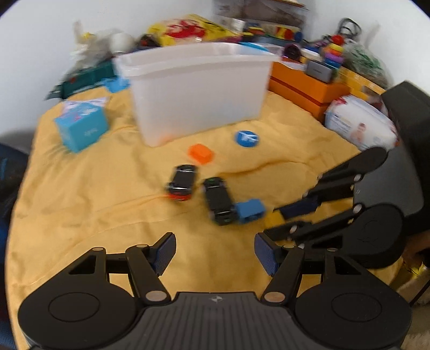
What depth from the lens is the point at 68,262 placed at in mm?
164

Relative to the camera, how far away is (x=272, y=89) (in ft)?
1.578

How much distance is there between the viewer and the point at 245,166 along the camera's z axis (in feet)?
0.908

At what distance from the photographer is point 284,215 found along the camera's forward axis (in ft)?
0.633

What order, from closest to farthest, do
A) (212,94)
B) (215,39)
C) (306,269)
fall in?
(306,269) → (212,94) → (215,39)

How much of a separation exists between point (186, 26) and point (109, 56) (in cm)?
27.5

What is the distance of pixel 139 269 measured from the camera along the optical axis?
0.075 m

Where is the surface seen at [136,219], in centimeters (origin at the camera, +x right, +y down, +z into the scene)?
(-8.8, 3.1, 21.1)

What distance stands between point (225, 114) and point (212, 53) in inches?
6.98

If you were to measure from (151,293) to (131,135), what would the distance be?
311 millimetres

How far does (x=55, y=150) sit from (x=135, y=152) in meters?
0.177

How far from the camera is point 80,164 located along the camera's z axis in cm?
26.2

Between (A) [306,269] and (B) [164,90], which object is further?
(B) [164,90]

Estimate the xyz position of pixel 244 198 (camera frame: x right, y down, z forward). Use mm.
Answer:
(36, 7, 242)

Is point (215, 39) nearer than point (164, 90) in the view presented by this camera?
No

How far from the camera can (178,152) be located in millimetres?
293

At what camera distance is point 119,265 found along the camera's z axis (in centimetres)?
8.4
